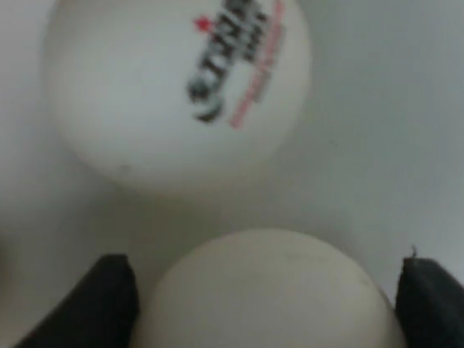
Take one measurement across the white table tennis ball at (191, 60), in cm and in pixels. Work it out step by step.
Actual span ~ 3.7 cm
Opposite edges: (47, 84), (308, 41)
Span in pixels = sqrt((308 - 47)**2 + (84 - 41)**2) = 265 px
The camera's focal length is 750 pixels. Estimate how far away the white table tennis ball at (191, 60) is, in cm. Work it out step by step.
Distance = focal length * actual span / span in pixels = 750 * 3.7 / 265 = 10.5 cm
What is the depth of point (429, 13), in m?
0.140
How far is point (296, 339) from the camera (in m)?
0.096
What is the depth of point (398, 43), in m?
0.138
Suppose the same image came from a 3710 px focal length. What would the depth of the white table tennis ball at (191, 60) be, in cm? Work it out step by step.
Distance = focal length * actual span / span in pixels = 3710 * 3.7 / 265 = 51.8 cm
